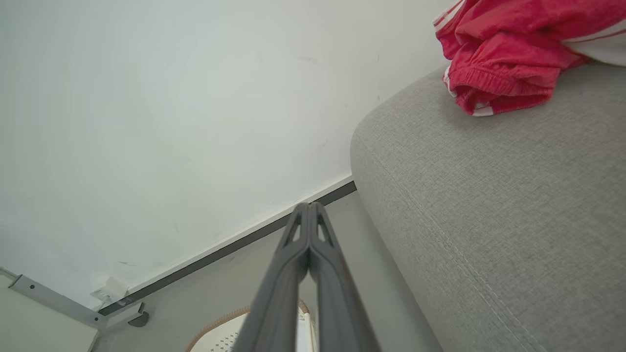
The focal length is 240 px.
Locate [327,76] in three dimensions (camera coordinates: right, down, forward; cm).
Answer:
(4.1, -31.1, 61.1)

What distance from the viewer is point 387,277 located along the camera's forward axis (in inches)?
22.21

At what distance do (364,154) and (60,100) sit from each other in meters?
0.74

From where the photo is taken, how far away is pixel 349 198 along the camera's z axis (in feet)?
2.69

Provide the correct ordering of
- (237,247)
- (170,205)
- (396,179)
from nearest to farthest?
1. (396,179)
2. (170,205)
3. (237,247)

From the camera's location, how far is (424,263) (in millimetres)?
239

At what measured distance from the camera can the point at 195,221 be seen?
31.80 inches

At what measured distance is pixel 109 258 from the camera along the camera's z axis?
0.85 metres

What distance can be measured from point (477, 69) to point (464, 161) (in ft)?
0.27

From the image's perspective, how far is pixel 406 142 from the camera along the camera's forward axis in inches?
12.29

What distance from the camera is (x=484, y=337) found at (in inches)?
6.77

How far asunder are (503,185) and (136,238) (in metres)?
1.00

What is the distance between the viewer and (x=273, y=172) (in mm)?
746

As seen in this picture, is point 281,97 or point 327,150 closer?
point 281,97

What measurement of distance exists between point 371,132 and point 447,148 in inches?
5.98

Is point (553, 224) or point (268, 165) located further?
point (268, 165)

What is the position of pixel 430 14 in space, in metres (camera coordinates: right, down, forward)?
(0.290, -0.443, 0.559)

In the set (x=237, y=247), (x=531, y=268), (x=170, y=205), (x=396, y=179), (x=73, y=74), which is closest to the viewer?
(x=531, y=268)

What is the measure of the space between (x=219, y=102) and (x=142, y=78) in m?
0.18

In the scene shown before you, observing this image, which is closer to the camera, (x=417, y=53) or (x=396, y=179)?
(x=396, y=179)

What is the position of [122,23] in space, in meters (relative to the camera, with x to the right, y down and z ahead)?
(-0.414, -0.376, 0.489)

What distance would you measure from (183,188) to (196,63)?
364mm

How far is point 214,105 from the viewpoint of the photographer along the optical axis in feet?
2.01
